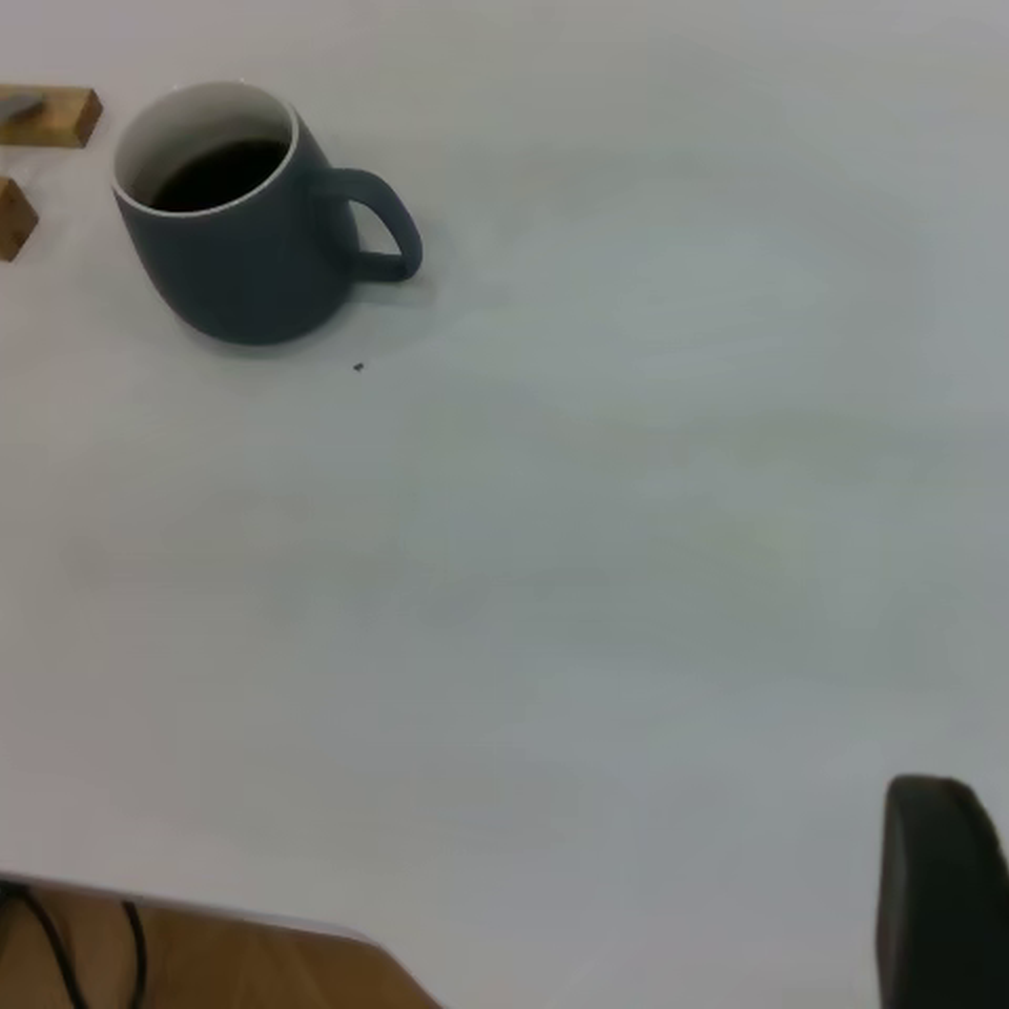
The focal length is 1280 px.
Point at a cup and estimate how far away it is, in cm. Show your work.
Pixel: (238, 263)
Edge pixels: (143, 266), (329, 164)
Size in pixels = √((329 - 143)² + (266 - 164)²) = 212 px
Physical size ≈ 9.5 cm
Depth = focal length × physical size / size in pixels = 1280 × 9.5 / 212 = 57.4 cm
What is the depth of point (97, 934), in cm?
50.1
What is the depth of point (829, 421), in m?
0.569
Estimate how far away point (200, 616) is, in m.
0.537
